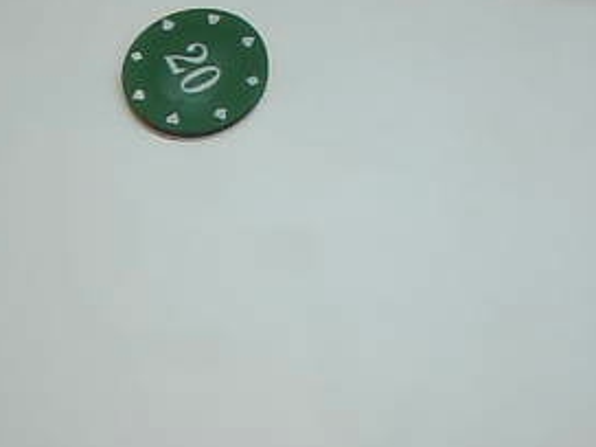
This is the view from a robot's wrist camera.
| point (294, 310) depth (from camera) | 234mm |
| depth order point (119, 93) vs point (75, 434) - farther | point (119, 93) |
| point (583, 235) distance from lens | 239mm |
